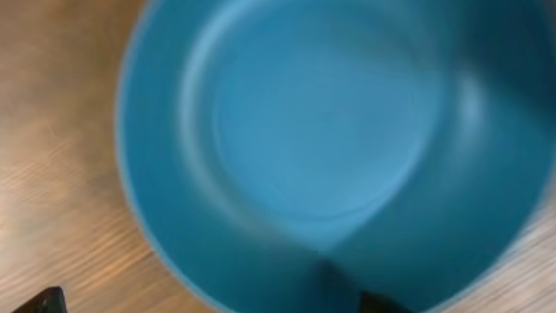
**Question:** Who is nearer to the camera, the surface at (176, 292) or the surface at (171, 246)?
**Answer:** The surface at (171, 246)

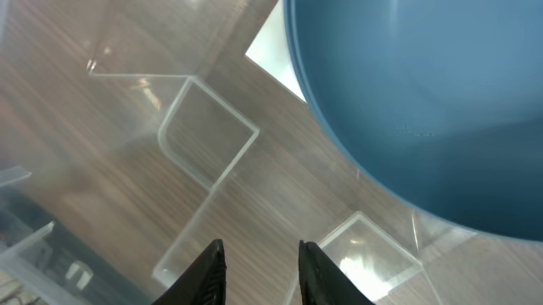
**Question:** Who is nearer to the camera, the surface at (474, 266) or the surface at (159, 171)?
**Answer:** The surface at (474, 266)

